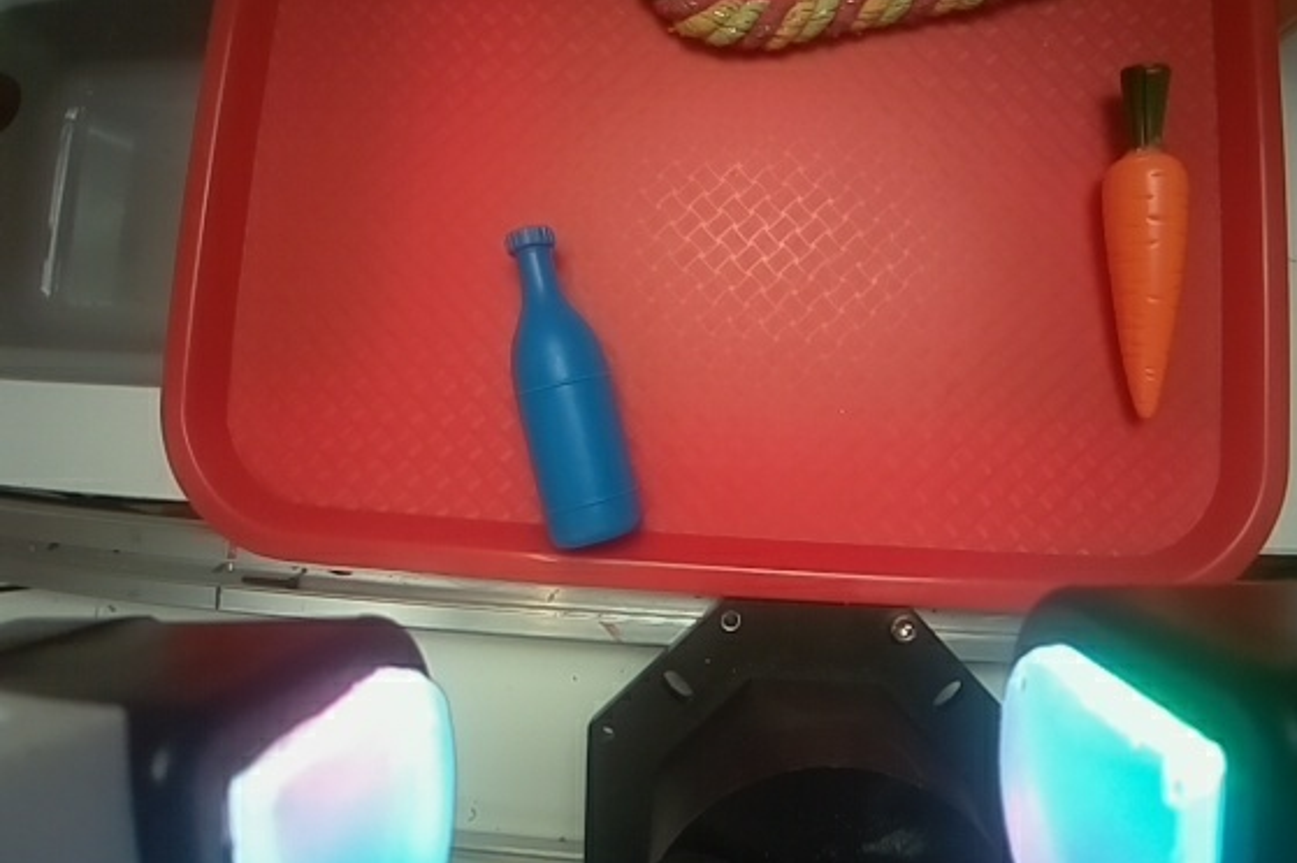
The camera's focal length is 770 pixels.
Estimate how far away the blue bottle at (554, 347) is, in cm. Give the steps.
True size: about 12.1 cm
Edges: (527, 227), (600, 543)
Size in pixels = sqrt((600 - 527)^2 + (543 - 227)^2) = 324 px
Depth = focal length * true size / size in pixels = 770 * 12.1 / 324 = 28.8 cm
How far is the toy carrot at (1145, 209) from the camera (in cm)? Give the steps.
True size: about 13.5 cm
Edges: (1145, 66), (1145, 418)
Size in pixels = 418 - 66 = 352 px
Depth = focal length * true size / size in pixels = 770 * 13.5 / 352 = 29.5 cm
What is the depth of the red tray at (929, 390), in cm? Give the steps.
True size: about 42.3 cm
Edges: (192, 173), (1283, 225)
Size in pixels = sqrt((1283 - 192)^2 + (225 - 173)^2) = 1092 px
Depth = focal length * true size / size in pixels = 770 * 42.3 / 1092 = 29.8 cm
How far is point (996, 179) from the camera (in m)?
0.30
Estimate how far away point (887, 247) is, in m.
0.30
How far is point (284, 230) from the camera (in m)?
0.30
